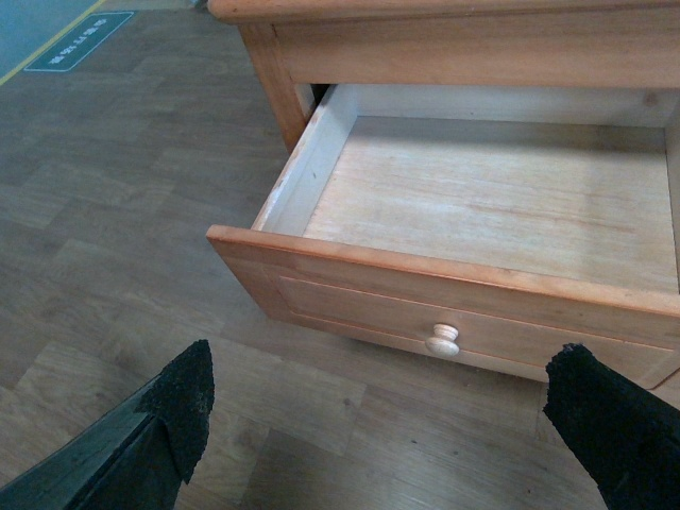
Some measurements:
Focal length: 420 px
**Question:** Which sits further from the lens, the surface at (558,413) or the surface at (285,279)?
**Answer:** The surface at (285,279).

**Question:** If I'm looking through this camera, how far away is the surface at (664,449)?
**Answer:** About 6.9 cm.

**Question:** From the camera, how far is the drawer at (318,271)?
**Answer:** About 31.5 cm.

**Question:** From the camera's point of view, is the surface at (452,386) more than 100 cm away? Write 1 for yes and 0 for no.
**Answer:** 0

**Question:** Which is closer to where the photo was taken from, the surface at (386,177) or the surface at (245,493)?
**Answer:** The surface at (386,177).

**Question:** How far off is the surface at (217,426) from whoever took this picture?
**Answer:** About 66.8 cm.

